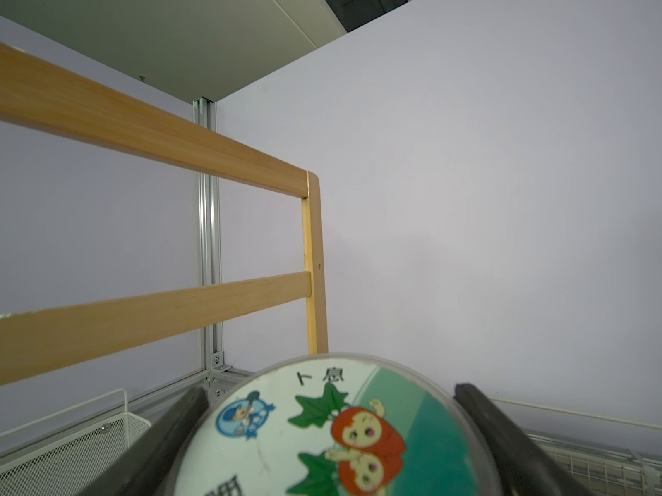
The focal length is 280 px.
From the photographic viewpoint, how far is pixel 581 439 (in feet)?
1.013

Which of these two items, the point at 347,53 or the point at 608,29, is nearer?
the point at 608,29

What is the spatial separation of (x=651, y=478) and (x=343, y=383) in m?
0.365

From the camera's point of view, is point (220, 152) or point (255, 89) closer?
point (220, 152)

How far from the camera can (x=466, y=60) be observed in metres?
0.356

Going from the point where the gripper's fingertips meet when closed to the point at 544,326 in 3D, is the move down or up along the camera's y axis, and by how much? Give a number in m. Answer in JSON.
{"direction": "down", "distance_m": 0.035}

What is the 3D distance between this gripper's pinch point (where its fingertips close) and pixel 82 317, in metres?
0.094

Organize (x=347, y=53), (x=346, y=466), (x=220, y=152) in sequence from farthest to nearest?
1. (x=347, y=53)
2. (x=220, y=152)
3. (x=346, y=466)

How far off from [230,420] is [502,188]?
0.370 metres

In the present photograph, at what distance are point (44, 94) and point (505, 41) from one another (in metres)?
0.435

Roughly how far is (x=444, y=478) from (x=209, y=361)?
598 mm

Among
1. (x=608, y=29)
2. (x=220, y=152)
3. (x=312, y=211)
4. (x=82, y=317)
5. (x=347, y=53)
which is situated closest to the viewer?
(x=82, y=317)

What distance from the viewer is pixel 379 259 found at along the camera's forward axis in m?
0.417

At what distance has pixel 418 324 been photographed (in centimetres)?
39.2

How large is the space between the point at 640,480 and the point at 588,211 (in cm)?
24.2

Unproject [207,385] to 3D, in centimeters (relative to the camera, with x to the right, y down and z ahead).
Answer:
(-24.9, 25.6, 56.3)

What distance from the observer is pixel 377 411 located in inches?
3.27

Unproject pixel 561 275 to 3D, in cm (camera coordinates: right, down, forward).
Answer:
(25.8, 2.9, 31.4)

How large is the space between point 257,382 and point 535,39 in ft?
1.441

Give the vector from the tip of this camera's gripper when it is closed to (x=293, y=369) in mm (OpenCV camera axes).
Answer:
(-14, -7, 8)

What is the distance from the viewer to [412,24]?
387mm

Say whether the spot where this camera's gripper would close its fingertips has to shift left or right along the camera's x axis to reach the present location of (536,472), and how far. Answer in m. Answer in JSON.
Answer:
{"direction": "right", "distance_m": 0.044}

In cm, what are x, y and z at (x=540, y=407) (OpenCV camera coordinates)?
(24.1, 17.1, 32.4)

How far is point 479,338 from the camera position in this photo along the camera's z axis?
0.355 meters

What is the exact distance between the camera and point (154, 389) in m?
0.494

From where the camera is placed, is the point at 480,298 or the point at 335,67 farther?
the point at 335,67

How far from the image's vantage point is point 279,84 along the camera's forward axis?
508 mm
